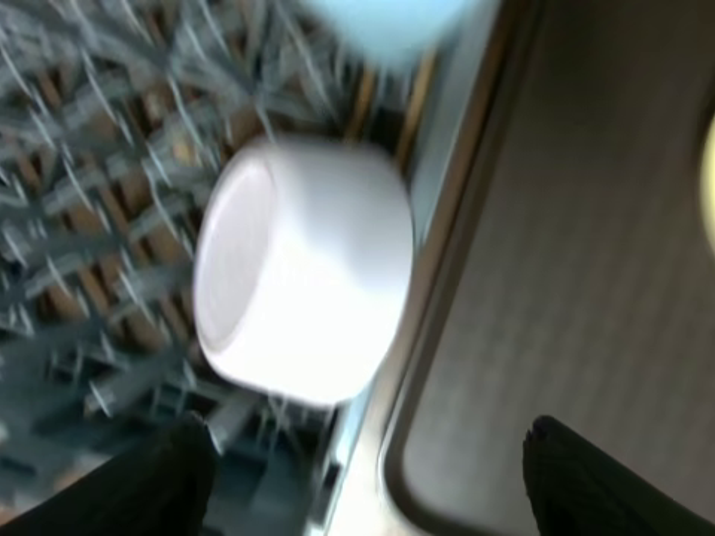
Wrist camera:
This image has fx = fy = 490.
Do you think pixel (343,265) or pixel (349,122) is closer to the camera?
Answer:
The closer one is pixel (343,265).
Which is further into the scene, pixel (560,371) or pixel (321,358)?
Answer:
I think pixel (560,371).
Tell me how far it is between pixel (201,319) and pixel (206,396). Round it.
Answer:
It comes to 11cm.
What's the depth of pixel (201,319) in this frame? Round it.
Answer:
I'd estimate 21cm.
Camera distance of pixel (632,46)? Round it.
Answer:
Around 26cm.
